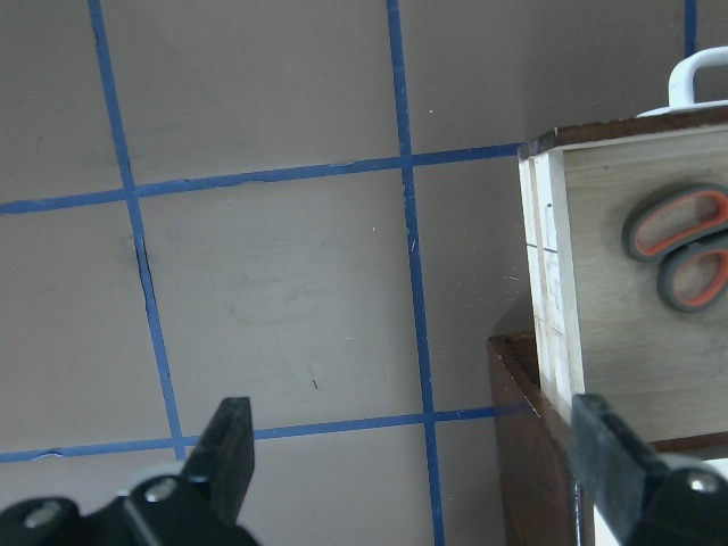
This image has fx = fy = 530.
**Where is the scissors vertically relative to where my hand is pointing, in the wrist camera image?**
Up by 2.9 centimetres

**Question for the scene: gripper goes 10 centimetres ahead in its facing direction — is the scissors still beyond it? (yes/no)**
Yes

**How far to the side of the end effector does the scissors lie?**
Right by 17.9 centimetres

